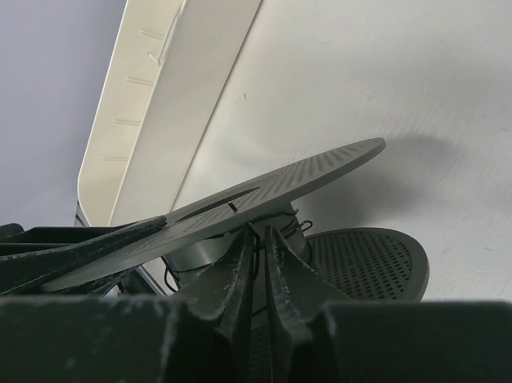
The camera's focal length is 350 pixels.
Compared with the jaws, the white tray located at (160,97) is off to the left.
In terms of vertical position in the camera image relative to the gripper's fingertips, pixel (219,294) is further down.
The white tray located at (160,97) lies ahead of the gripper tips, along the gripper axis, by 8 inches.
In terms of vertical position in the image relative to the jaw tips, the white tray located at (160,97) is further up.
